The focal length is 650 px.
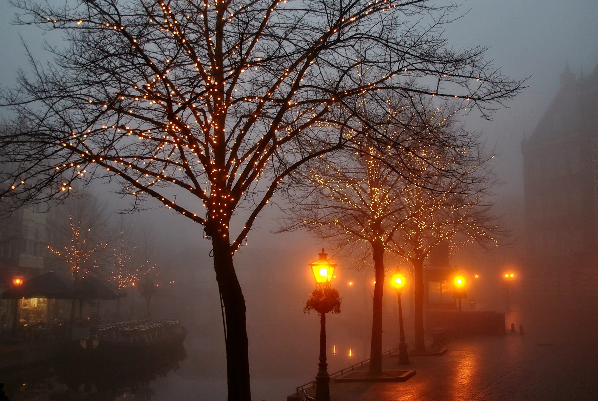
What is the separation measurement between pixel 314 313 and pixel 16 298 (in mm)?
45765

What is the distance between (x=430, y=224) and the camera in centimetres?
2716

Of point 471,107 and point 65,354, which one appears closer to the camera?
point 471,107

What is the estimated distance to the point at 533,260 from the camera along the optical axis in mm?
70807

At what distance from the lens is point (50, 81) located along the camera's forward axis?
1076 centimetres

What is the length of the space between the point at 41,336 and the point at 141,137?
26898 mm

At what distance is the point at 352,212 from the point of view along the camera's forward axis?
76.8ft

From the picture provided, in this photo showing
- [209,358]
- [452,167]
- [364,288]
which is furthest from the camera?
[364,288]

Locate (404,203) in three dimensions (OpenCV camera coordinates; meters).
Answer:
(4.60, 0.14, 28.25)

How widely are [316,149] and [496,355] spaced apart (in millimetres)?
16644

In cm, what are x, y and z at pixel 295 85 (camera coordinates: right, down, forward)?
(-5, -200, 1115)

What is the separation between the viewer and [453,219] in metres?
27.9

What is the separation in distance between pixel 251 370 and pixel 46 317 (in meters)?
19.2

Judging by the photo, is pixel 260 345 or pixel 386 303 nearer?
pixel 260 345

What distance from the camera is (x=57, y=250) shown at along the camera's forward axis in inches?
2028

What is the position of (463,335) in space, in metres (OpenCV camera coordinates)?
(9.33, 7.62, 37.22)

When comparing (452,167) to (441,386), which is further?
(452,167)

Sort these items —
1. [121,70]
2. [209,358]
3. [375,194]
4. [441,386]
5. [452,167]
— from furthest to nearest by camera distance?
[209,358], [452,167], [375,194], [441,386], [121,70]

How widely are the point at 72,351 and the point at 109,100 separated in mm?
26606

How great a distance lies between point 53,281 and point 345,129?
2537 centimetres

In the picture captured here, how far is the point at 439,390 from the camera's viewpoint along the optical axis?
17.5 m

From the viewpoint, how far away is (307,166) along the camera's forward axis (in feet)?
51.2

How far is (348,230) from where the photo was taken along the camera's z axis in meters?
22.6
